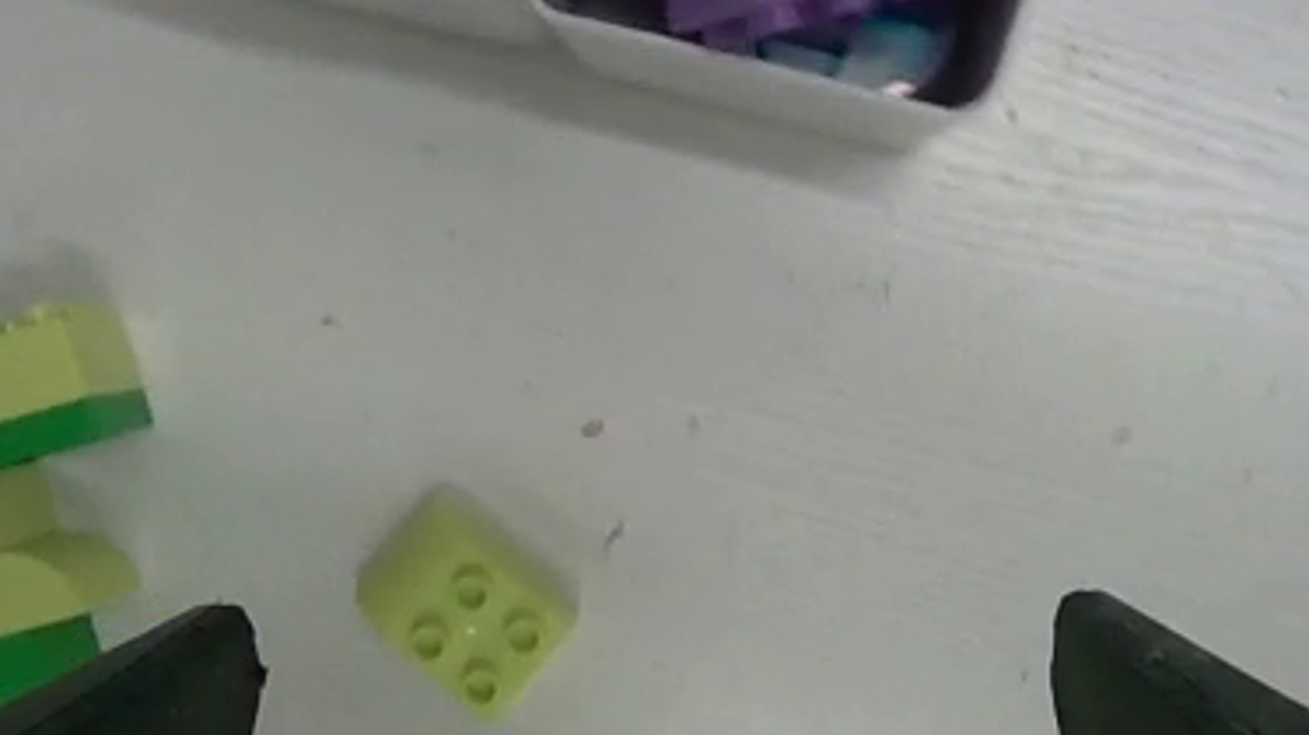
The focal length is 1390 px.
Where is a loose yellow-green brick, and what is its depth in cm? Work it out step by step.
Pixel: (474, 596)
Opposite edges: (416, 664), (517, 538)
Size in the image = √((517 - 416)² + (664 - 538)²) = 161 px
True size ≈ 3.9 cm
Distance = focal length × true size / size in the image = 1390 × 3.9 / 161 = 33.7 cm
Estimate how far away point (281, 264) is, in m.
0.34
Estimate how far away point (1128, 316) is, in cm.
33.6
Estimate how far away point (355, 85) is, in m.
0.33
